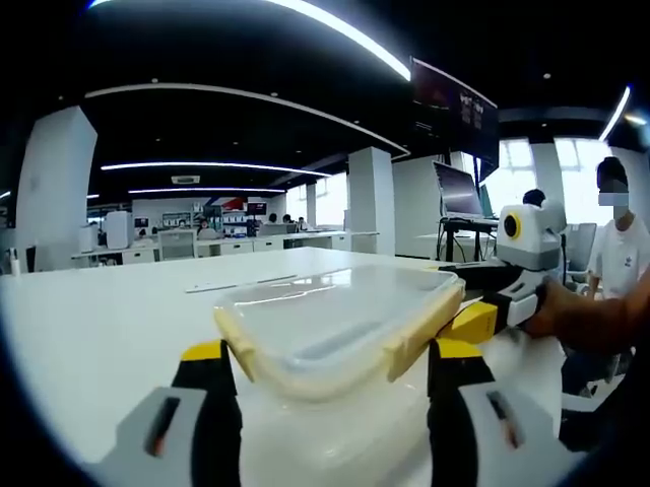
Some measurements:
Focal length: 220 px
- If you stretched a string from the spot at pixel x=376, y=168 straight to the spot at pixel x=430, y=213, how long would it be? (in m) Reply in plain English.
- Roughly 1.60 m.
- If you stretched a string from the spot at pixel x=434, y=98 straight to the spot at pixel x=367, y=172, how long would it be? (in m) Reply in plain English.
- Roughly 3.86 m.
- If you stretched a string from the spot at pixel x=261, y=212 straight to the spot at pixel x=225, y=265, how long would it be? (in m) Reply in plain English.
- Roughly 4.86 m.
